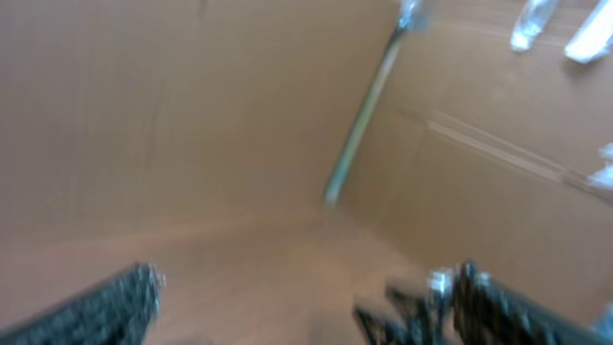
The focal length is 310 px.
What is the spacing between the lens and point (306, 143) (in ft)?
3.363

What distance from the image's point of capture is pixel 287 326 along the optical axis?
2.017 ft

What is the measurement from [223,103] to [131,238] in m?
0.366

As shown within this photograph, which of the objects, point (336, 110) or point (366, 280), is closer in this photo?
point (366, 280)

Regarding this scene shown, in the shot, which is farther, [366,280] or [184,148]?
[366,280]

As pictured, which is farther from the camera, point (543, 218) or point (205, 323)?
point (543, 218)

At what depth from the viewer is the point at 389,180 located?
1108 millimetres

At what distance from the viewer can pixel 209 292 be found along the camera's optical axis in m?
0.619

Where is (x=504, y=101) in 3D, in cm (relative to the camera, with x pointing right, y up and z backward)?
(54.0, 19.7, -84.8)

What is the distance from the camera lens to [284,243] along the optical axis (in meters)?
0.844

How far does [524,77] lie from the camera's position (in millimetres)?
814

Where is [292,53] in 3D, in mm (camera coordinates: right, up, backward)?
(-39, 312, -810)

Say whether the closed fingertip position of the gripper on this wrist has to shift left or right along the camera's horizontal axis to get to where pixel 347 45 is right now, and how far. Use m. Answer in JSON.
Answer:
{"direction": "right", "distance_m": 0.118}

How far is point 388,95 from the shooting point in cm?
108.8

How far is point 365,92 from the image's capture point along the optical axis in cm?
109.4

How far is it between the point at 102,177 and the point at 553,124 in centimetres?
107.0

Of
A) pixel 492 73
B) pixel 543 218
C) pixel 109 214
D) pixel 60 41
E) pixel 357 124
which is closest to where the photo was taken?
pixel 60 41

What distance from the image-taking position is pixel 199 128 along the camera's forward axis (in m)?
0.747

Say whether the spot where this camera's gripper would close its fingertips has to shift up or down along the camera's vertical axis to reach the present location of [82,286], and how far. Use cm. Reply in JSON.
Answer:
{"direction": "down", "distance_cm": 16.4}

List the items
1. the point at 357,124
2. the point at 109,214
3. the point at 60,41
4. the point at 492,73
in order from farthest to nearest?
the point at 357,124
the point at 492,73
the point at 109,214
the point at 60,41

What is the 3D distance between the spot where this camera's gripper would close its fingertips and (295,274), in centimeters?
69.1

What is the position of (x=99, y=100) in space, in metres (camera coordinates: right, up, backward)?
(-0.392, 0.137, -0.580)

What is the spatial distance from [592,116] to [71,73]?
1.100 m

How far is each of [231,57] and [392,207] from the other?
731 mm

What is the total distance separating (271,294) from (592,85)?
884 mm

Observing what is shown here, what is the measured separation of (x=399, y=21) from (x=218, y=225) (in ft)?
2.830

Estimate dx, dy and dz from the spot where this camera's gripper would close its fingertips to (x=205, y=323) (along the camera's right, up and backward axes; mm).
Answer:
(-183, -237, -462)
